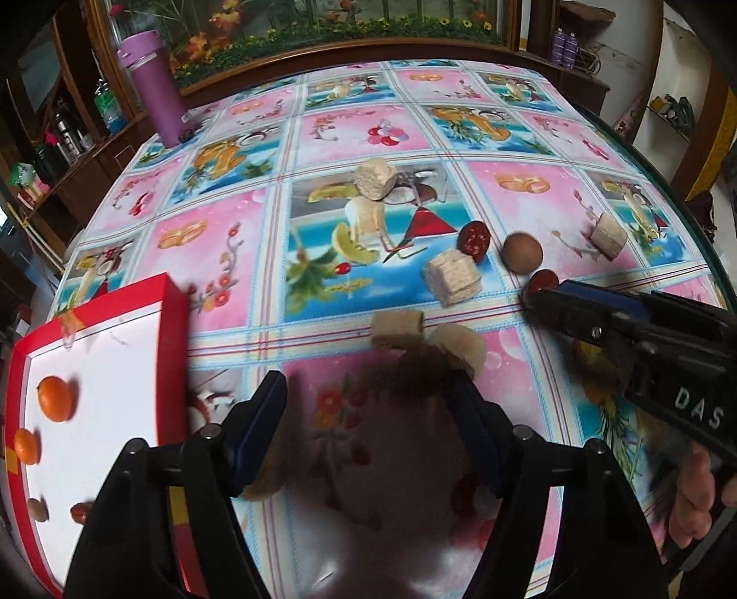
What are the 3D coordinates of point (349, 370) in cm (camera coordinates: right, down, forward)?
(-0.8, 3.1, 13.1)

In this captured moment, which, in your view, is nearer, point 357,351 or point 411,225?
point 357,351

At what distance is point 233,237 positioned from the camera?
0.606 ft

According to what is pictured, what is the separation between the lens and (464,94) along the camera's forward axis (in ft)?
1.009

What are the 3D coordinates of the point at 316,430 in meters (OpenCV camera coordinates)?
(-0.022, 0.057, 0.117)

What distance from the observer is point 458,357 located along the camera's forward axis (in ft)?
0.350

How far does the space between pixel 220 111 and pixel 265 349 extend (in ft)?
1.519

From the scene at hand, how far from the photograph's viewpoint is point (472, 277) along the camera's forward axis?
12.6 centimetres

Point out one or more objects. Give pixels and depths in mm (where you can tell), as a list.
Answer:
- date (544, 281): 125 mm
- blurred brown fruit (417, 376): 126 mm
- flowered tablecloth (461, 106): 281 mm
- red box (173, 350): 126 mm
- purple flask (155, 88)

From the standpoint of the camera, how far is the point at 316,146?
23.9cm

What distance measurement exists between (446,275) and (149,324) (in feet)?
0.602

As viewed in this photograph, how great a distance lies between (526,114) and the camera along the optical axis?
277 mm

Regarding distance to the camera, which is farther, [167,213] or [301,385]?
[167,213]

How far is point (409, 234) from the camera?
6.73 inches

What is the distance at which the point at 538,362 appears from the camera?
4.82 inches

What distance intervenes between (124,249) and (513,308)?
0.331m

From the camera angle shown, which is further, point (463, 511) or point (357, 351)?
point (357, 351)

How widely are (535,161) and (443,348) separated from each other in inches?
8.94
